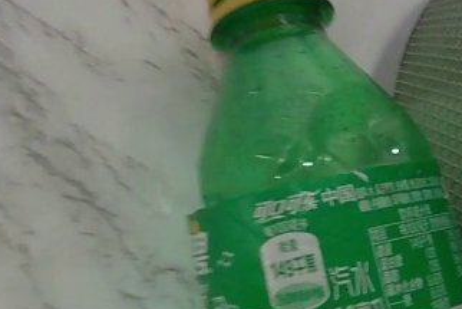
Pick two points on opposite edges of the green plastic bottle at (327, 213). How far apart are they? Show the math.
Actual span ≈ 5.2 cm
Opposite edges: (193, 236), (442, 194)
Span in the image = √((442 - 193)² + (236 - 194)²) = 253 px
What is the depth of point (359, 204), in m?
0.10
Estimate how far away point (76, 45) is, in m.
0.15
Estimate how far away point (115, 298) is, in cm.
13.8
